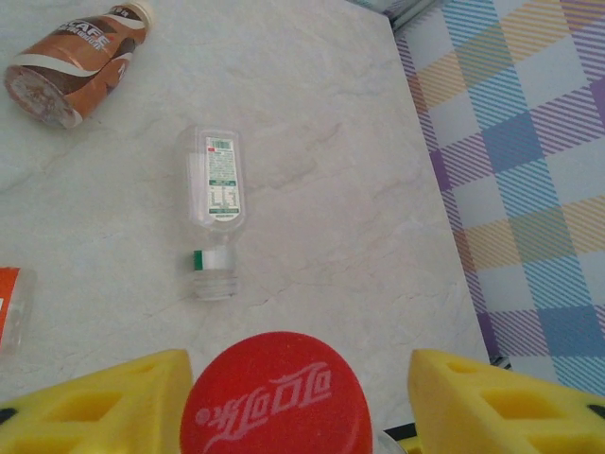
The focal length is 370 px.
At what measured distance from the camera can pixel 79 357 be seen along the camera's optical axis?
0.964 feet

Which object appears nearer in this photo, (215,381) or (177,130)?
(215,381)

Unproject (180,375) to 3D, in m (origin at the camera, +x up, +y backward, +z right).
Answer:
(-0.034, -0.085, -0.027)

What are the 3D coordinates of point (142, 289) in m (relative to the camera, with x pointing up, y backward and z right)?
(-0.056, -0.336, -0.141)

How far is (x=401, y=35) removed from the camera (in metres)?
0.810

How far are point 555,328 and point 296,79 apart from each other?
2.044ft

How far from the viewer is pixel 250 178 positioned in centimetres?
44.0

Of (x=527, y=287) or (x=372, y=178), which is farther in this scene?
(x=527, y=287)

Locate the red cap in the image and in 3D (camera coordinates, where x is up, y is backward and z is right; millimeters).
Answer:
(274, 402), at (-31, -67, -4)

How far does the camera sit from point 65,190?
0.316 metres

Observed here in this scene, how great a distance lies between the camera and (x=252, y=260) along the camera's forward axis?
0.416 metres

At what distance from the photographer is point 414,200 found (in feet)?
2.126

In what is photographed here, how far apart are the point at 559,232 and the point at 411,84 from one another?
1.376ft

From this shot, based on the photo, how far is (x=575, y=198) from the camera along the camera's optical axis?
2.021 ft

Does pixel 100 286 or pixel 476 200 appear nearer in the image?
pixel 100 286

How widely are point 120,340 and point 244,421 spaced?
0.294 m

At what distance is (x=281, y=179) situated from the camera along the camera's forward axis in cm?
47.0

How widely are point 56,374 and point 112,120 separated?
0.228m
